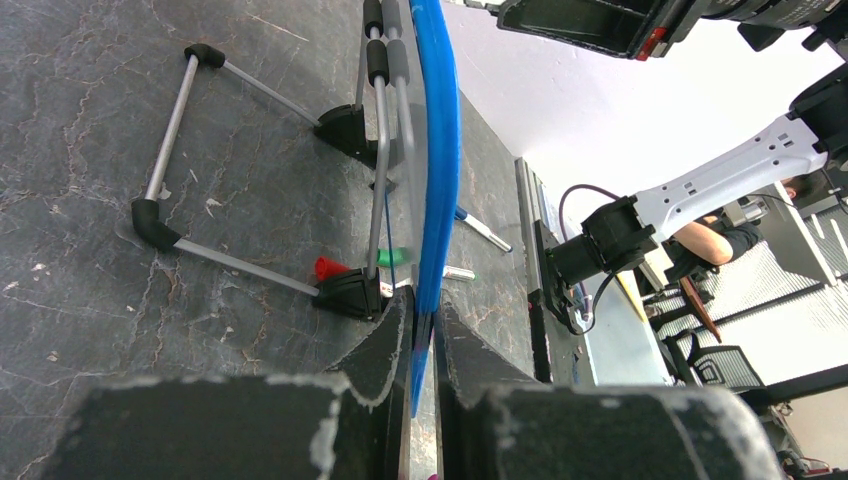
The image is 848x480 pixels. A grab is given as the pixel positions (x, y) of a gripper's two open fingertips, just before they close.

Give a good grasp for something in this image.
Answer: [[347, 249], [354, 326]]

